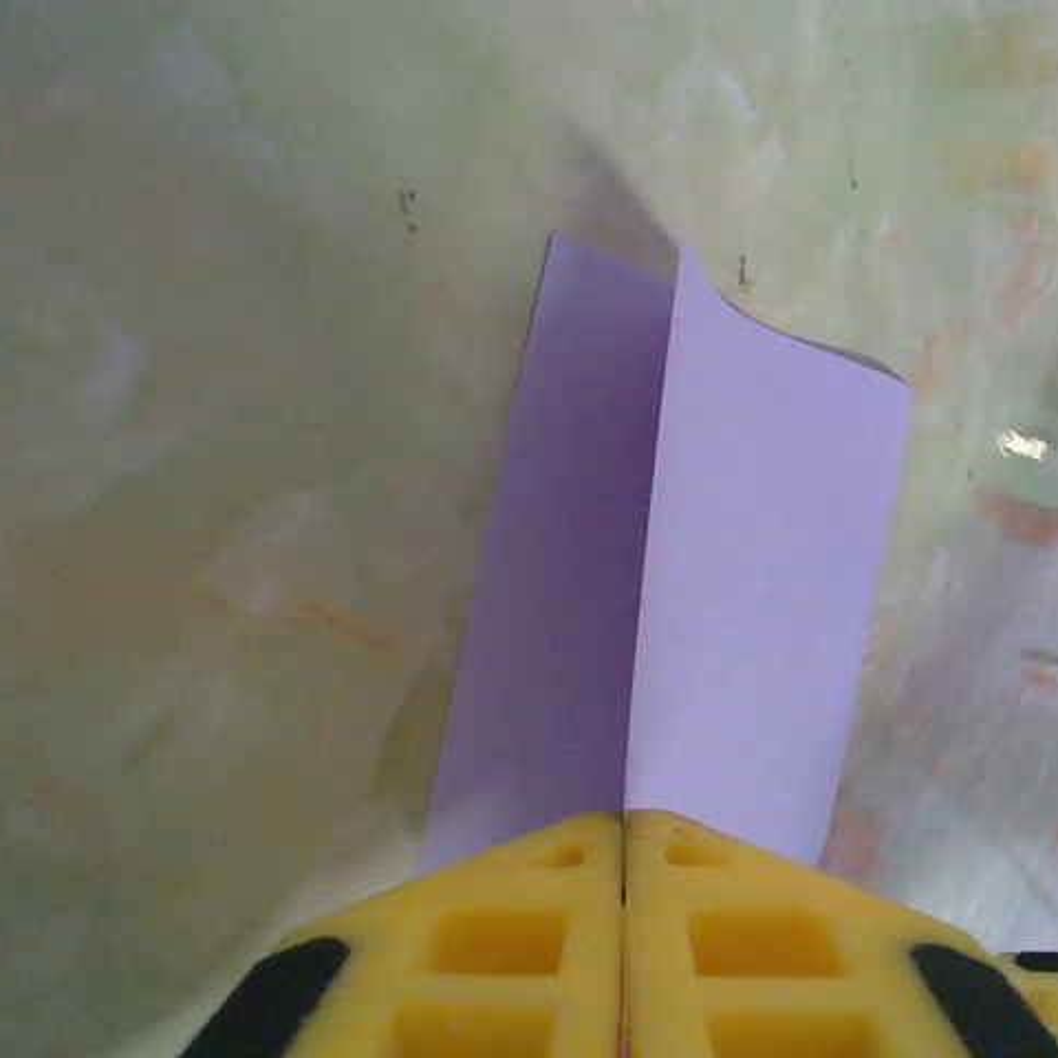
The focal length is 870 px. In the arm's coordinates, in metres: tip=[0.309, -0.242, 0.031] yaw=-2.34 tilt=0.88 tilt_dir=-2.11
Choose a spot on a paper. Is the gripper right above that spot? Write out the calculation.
Paper: pixel (666, 638)
Going straight down, the gripper lands at: (517, 740)
Error right in the picture ≈ 0.026 m
Error up in the picture ≈ 0.005 m
Picture right, in the arm's axes = (cos(yaw), sin(yaw)) = (cos(-2.34), sin(-2.34)) = (-0.696, -0.718)
Picture up, in the arm's axes = (-sin(yaw), cos(yaw)) = (0.718, -0.696)
Move = error right × picture right + error up × picture up = 0.026 × (-0.696, -0.718) + 0.005 × (0.718, -0.696) = (-0.015, -0.022) m
Target = tip + move = (0.309, -0.242) + (-0.015, -0.022) = (0.294, -0.264) m
Length of the move = √((-0.015)² + (-0.022)²) = 0.027 m
Lined up (within 0.02 m)? 0.027 ≥ 0.02, so no
